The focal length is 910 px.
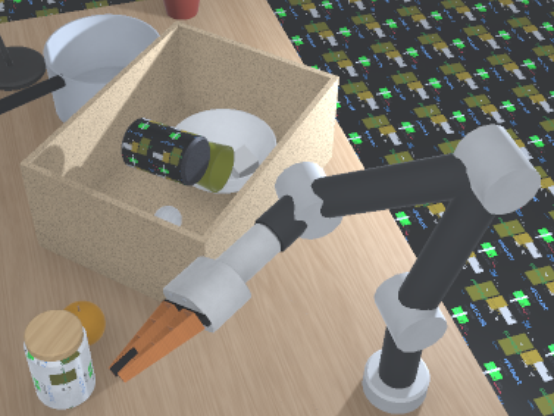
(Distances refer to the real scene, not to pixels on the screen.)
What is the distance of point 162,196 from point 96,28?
37.2 cm

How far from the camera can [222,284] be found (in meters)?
1.021

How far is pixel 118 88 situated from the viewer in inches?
55.41

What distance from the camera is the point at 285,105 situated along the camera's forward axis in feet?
4.924

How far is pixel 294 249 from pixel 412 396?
317 millimetres

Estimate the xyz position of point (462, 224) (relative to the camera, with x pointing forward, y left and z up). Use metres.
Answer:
(0.988, -0.200, -0.017)

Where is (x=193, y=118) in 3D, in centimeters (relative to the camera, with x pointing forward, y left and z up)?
(150.1, 13.8, 14.8)

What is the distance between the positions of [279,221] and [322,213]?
5.3 cm

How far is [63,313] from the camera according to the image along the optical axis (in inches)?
45.18

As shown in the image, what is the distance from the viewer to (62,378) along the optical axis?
1136 mm

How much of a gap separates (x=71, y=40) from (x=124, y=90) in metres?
0.255

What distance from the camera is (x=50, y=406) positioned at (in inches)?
46.60

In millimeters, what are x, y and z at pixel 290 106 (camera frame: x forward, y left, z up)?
(1498, -22, 167)

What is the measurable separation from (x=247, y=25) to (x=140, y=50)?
253mm

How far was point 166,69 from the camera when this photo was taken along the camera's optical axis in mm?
1524

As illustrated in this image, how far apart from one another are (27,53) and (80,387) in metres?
0.763

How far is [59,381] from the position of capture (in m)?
1.139

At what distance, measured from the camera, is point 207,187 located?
1.348 meters
